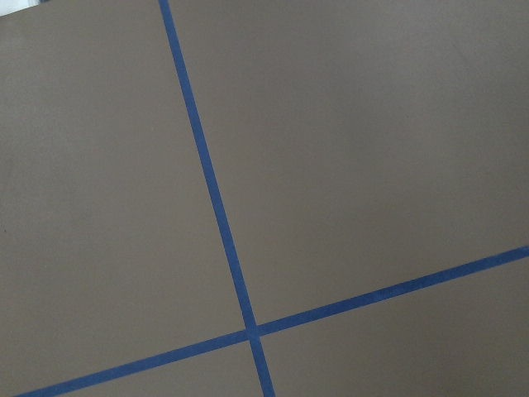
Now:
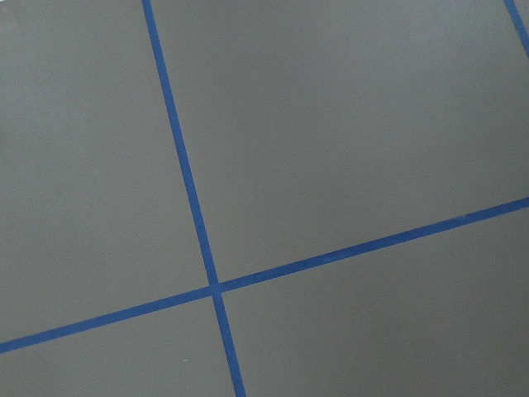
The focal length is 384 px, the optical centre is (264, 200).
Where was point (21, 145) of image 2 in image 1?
[31, 173]
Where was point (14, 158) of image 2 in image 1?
[23, 187]
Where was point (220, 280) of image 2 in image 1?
[258, 322]
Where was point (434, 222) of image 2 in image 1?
[496, 253]
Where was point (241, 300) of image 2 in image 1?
[283, 345]
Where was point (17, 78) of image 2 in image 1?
[26, 98]
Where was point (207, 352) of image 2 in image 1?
out of view
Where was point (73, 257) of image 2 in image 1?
[91, 298]
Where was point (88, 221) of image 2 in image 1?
[108, 257]
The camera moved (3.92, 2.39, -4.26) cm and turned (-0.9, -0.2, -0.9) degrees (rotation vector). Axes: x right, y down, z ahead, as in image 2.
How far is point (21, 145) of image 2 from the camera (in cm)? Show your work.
In image 1: (31, 173)
Lens distortion: small
Corrected for the turn = (31, 173) rotated by (0.9, 0.2, 0.9) degrees = (33, 163)
Parallax in y = 163 - 145 = 18 px
Pixels from centre = 163 - 200 = -37 px
Depth = (focal length · move down - pixels from centre · move ahead) / parallax = (384 · 2.39 - (-37) · (-4.26)) / 18 = (917.76 - 157.62) / 18 = 760.14 / 18 = 42.2 cm
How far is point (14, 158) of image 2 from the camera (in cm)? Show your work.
In image 1: (23, 187)
Lens distortion: small
Corrected for the turn = (23, 187) rotated by (0.9, 0.2, 0.9) degrees = (25, 177)
Parallax in y = 177 - 158 = 19 px
Pixels from centre = 177 - 200 = -23 px
Depth = (focal length · move down - pixels from centre · move ahead) / parallax = (384 · 2.39 - (-23) · (-4.26)) / 19 = (917.76 - 97.98) / 19 = 819.78 / 19 = 43.1 cm
